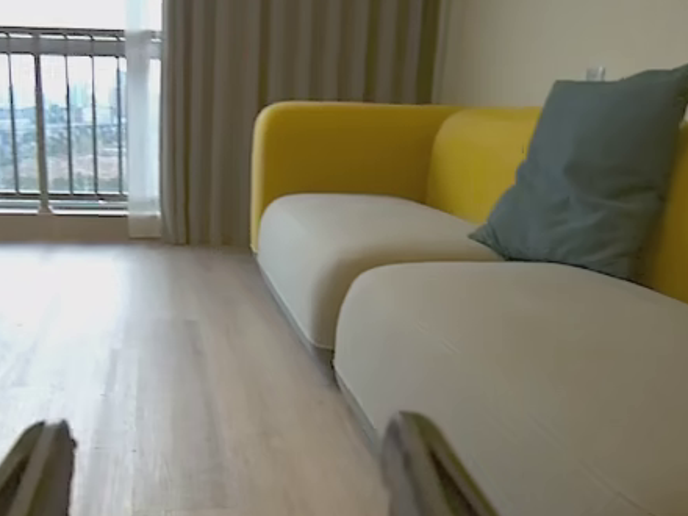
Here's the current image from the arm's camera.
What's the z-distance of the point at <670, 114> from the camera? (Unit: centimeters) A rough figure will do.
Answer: 163
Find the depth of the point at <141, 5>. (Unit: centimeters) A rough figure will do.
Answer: 354
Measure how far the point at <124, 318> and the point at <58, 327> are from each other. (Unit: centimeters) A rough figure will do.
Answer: 21
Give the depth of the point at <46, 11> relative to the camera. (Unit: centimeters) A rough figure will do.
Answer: 347
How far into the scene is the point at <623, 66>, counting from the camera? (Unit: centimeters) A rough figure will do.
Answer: 239
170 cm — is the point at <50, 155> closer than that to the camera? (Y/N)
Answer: N
